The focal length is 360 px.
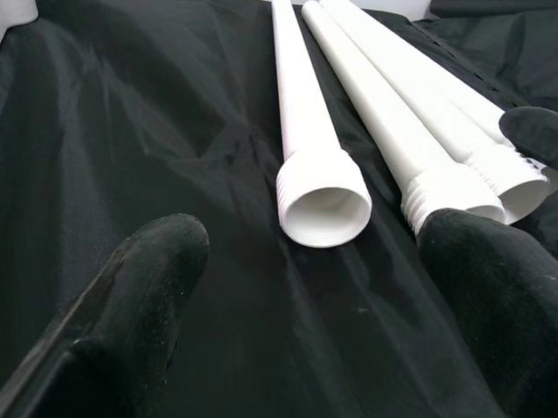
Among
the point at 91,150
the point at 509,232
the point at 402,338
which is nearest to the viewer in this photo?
the point at 509,232

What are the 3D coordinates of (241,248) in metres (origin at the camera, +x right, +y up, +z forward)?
(-0.019, -0.020, 0.188)

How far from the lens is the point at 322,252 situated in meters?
0.197

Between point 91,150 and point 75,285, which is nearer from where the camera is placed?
point 75,285

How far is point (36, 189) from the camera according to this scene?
191 mm

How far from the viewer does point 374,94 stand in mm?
279

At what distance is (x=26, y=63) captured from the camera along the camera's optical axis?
28.4 centimetres

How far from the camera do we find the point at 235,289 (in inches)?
6.67

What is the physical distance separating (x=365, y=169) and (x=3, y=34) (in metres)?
0.323

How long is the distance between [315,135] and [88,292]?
165mm

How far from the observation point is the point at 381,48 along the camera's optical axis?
0.347 metres

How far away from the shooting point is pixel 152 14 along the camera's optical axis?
1.304ft

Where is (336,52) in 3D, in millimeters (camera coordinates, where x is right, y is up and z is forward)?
(56, 153, 354)

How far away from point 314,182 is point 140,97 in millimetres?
178

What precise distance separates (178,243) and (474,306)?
65mm

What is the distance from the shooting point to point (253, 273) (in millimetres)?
178

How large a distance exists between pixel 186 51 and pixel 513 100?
38.9cm

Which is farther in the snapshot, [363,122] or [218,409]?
[363,122]

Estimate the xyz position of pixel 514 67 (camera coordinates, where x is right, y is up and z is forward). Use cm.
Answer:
(32.4, 19.6, 49.2)

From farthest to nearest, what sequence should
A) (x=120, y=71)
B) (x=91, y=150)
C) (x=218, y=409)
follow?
1. (x=120, y=71)
2. (x=91, y=150)
3. (x=218, y=409)

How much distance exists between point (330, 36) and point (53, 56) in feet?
0.850

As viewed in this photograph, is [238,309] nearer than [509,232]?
No

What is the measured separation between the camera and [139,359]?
0.062m
